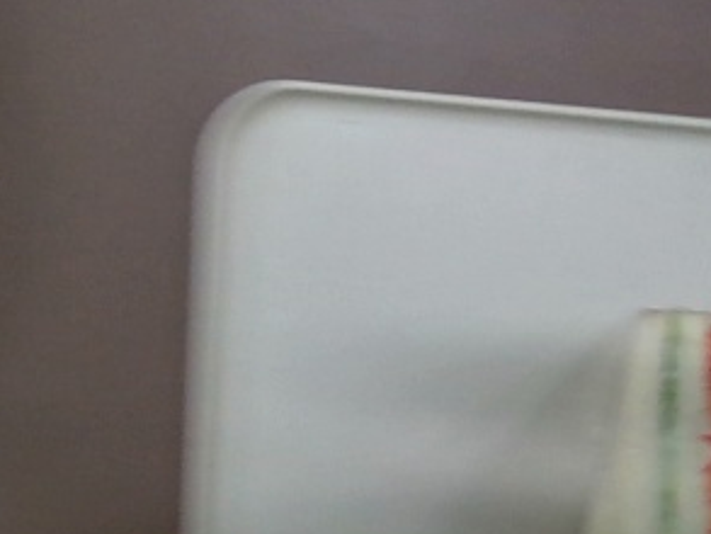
**Question:** If I'm looking through this camera, how far away is the spot at pixel (200, 333)?
**Answer:** 0.394 m

**Question:** If I'm looking through this camera, how far away is the spot at pixel (513, 256)?
**Answer:** 0.362 m

**Question:** If I'm looking through this camera, how far away is the spot at pixel (542, 40)?
**Answer:** 0.352 m

**Question:** If I'm looking through this camera, how far away is the spot at pixel (476, 297)?
**Answer:** 0.367 m

**Question:** If I'm looking through this camera, how far away is the spot at pixel (447, 326)?
**Answer:** 0.371 m

**Question:** If I'm looking through this camera, how far away is the spot at pixel (586, 234)?
**Answer:** 0.355 m

